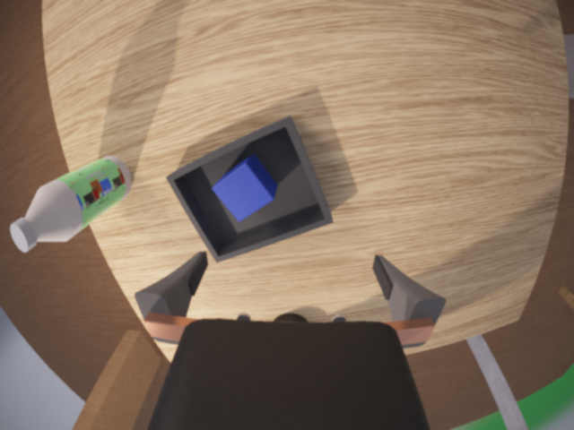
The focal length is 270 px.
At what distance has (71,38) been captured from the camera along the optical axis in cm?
22.3

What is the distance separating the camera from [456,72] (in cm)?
23.3

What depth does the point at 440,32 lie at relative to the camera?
0.215 m

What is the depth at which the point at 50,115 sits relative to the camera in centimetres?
105.3

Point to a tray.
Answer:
(270,219)

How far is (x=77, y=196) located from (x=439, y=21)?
1.421 ft

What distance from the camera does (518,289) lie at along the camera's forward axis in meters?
0.361

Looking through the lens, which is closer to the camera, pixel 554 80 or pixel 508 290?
pixel 554 80

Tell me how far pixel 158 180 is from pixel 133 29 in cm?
19.8

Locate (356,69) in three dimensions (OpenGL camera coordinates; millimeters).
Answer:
(73, 153, -245)

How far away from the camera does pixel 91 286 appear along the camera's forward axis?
1.578 m

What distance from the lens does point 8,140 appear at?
110.9cm

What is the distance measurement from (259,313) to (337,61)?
1.182ft

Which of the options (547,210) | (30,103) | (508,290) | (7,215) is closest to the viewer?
(547,210)

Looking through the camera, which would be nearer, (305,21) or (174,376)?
(174,376)

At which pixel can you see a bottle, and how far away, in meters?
[73,202], 0.205 meters

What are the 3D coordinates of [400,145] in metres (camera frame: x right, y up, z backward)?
(0.128, 0.078, -0.276)

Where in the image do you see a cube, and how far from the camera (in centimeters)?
[246, 188], 25.7 centimeters

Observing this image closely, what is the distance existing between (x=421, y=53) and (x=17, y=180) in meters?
2.370

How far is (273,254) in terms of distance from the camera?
1.130ft
